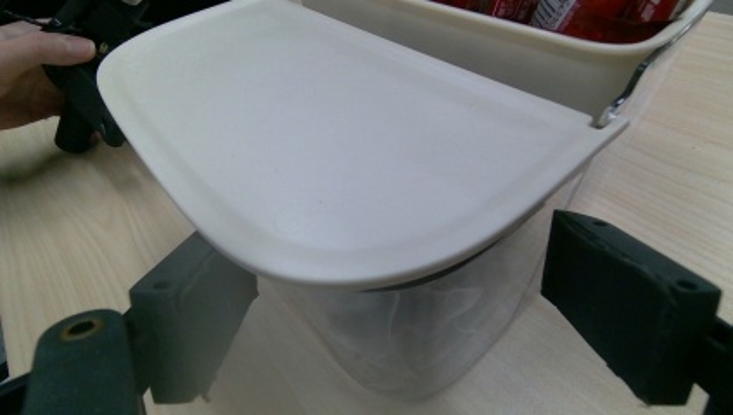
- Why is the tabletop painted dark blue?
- The tabletop isn't dark blue; it has a pale, light wood-grain surface.
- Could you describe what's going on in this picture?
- A gripper's two dark jaws are spread on either side of a clear container with an off-white lid, which stands on a light wood-grain table. Behind the lid is an open cream-coloured compartment holding red packets, and a hand holding a black object is visible at the upper left.
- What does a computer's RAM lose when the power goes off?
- The data stored in it
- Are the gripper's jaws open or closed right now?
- They're open.
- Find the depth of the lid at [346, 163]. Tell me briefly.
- The lid at [346, 163] is at a depth of 8.1 cm.
